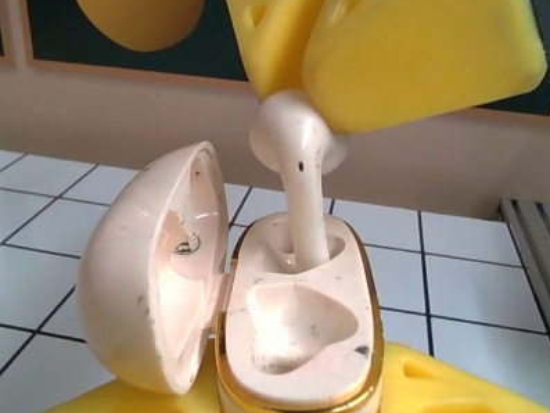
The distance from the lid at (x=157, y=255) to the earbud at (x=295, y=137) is 0.03 meters.
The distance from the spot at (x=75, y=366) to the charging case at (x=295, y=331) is 0.36 meters.
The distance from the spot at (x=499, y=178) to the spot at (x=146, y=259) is 0.67 meters.
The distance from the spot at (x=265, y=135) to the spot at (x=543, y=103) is 0.62 meters.
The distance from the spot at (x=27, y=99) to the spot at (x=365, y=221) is 0.49 meters.
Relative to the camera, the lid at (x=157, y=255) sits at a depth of 0.07 meters.
